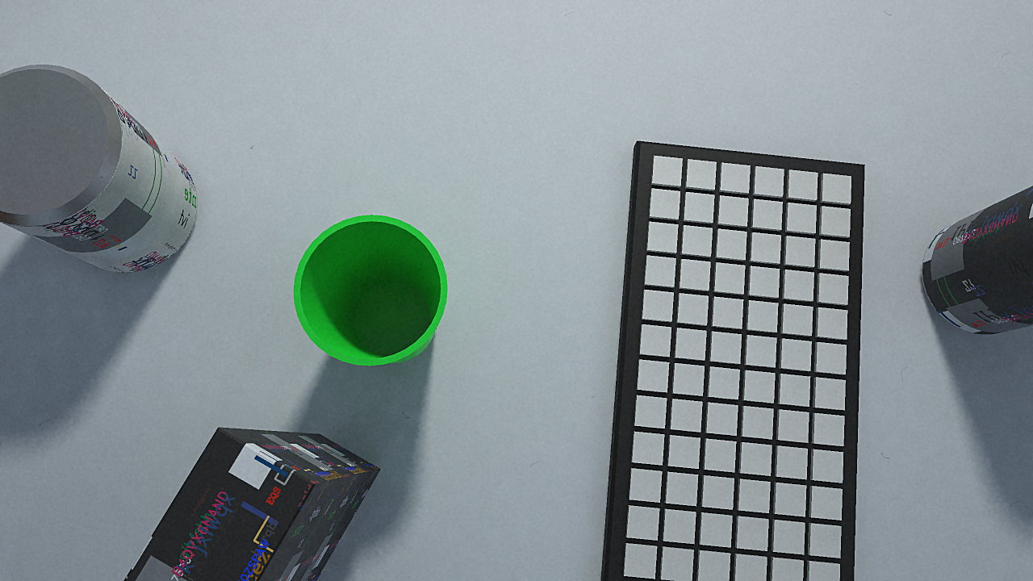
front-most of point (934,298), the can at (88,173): The can at (88,173).
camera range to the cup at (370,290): 48 centimeters.
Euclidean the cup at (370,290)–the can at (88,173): 15 centimeters.
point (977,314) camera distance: 45 centimeters.
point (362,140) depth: 49 centimeters.
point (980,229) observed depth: 43 centimeters.
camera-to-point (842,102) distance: 51 centimeters.
